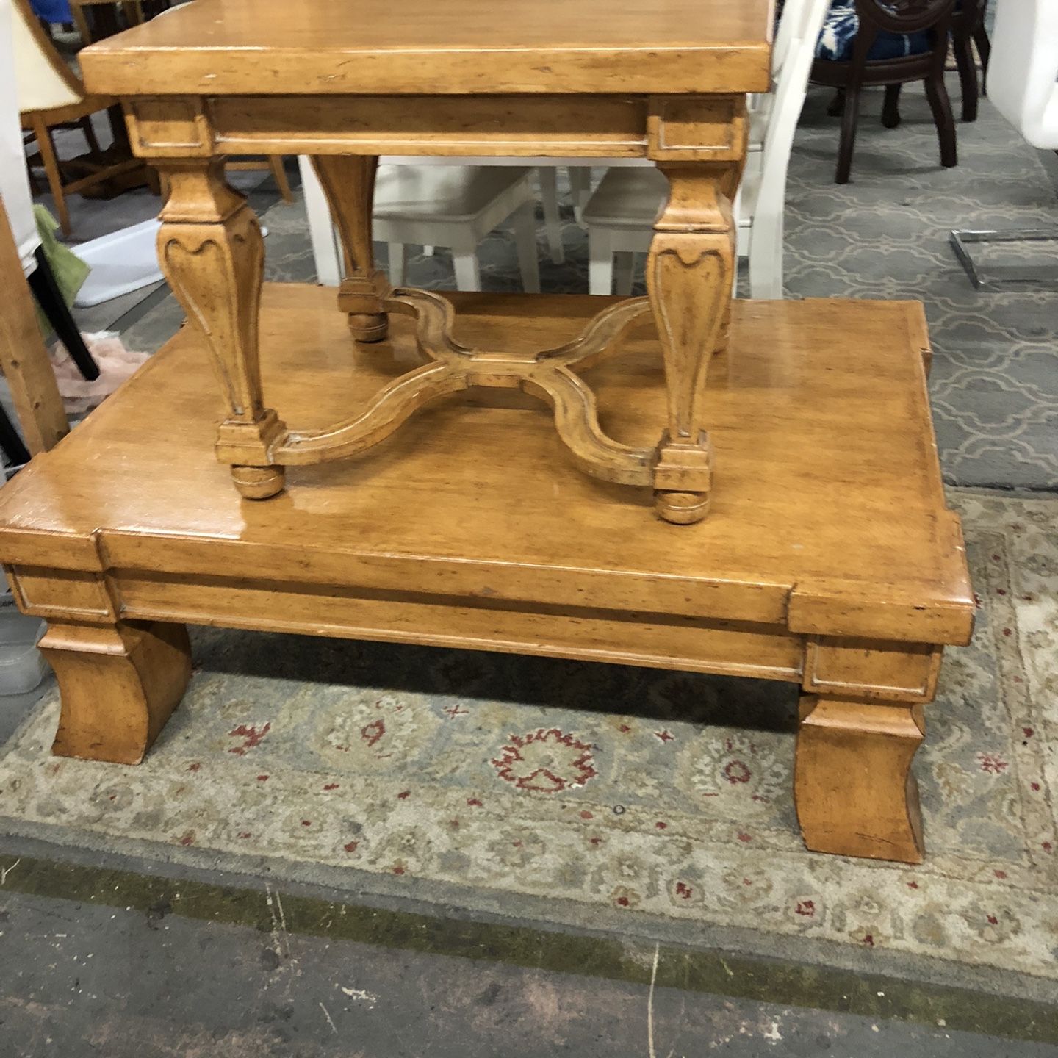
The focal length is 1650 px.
[INFO] proximity winner the table apron @ (442, 125) vs the white chair @ (436, 216): The table apron.
[INFO] range the white chair @ (436, 216) to the table apron @ (442, 125): 95 centimeters.
[INFO] distance from camera to pixel (688, 328): 186 centimeters.
[INFO] pixel (1045, 252) rearward offset from the tapered table leg @ (691, 324): 172 centimeters.
[INFO] estimated depth of pixel (1029, 849): 198 centimeters.
